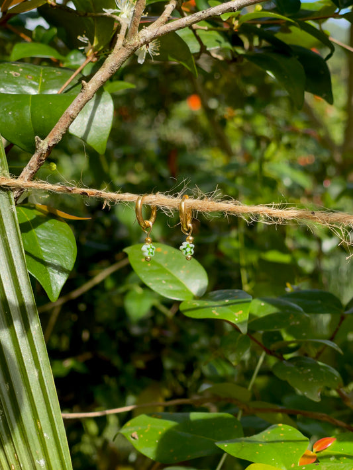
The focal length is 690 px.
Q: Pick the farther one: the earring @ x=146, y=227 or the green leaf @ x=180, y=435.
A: Looks like the green leaf.
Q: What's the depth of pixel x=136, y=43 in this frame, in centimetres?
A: Close to 28.2 cm.
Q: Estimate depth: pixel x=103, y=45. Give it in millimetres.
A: About 330 mm.
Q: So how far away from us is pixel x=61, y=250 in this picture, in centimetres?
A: Estimated at 31.3 cm.
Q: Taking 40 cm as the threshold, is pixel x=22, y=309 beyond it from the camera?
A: No
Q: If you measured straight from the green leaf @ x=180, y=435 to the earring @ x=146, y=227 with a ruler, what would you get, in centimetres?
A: Estimated: 11.2 cm.
